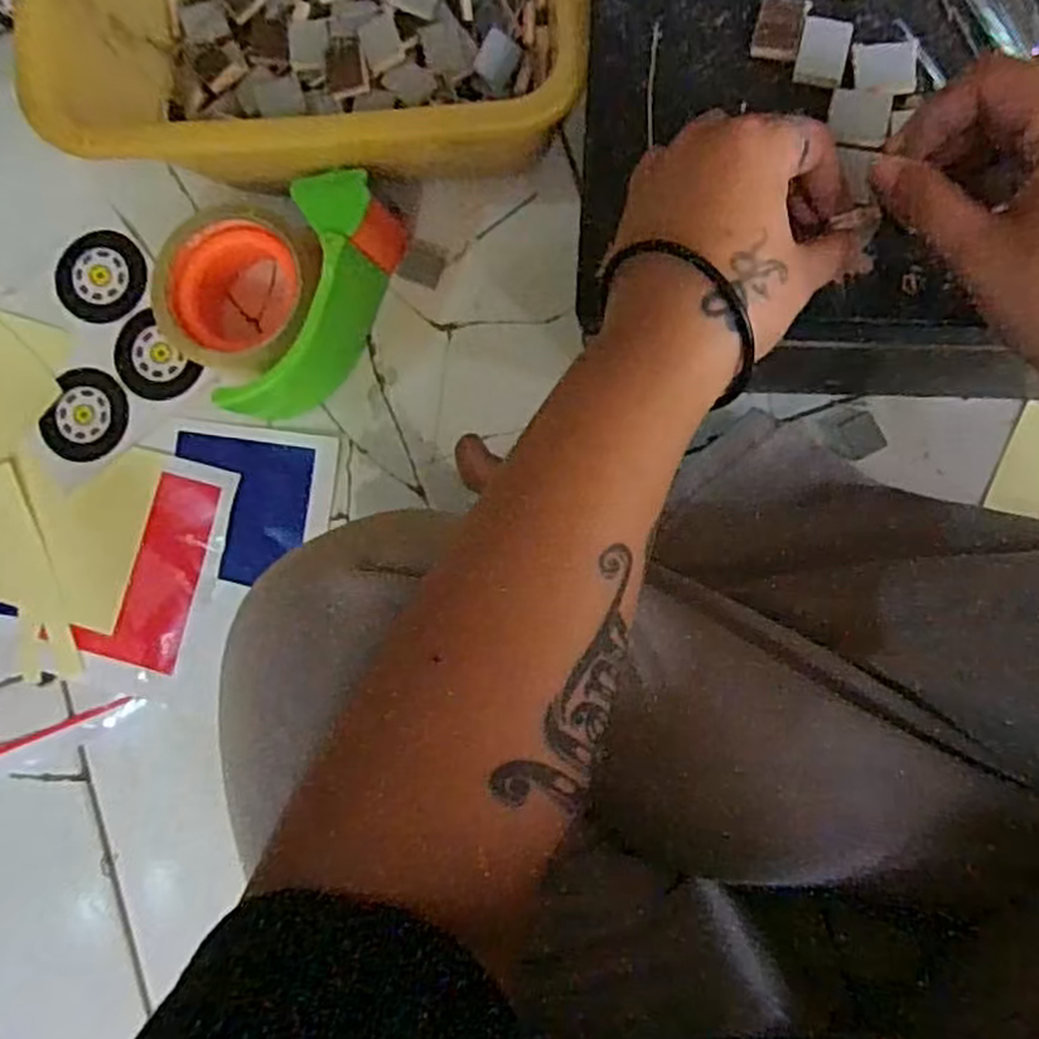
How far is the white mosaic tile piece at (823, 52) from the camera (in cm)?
33.1
